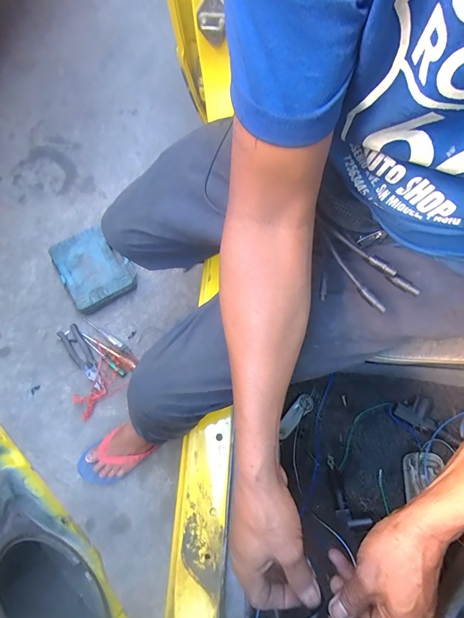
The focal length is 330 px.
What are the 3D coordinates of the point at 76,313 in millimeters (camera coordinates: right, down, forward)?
(-448, 12, 958)

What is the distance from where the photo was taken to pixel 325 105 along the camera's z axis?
21.4 centimetres

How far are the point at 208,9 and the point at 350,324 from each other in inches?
19.23

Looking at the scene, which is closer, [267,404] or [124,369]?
[267,404]

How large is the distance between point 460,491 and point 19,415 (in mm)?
947

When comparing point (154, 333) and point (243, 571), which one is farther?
point (154, 333)

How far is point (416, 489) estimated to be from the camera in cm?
57.1

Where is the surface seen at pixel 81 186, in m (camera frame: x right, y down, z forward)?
(-0.505, -0.414, 1.121)

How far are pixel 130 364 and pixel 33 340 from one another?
0.304 m

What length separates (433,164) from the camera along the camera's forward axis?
0.821 ft

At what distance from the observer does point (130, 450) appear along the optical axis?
78.7 centimetres

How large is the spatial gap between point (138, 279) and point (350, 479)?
2.394 feet

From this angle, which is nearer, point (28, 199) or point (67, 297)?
point (67, 297)

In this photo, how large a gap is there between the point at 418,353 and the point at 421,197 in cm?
23.6

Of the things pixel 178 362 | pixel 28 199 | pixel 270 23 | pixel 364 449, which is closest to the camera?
pixel 270 23

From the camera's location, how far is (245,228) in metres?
0.284

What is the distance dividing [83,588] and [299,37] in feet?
2.266

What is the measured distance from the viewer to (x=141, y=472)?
81.2cm

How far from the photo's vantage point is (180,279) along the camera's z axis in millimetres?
996

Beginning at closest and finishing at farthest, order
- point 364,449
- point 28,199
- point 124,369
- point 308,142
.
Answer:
point 308,142, point 364,449, point 124,369, point 28,199

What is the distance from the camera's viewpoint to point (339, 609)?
0.320 metres

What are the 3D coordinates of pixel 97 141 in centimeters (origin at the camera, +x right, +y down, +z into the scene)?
(-48.4, -60.1, 119.8)

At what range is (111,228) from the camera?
0.581 m
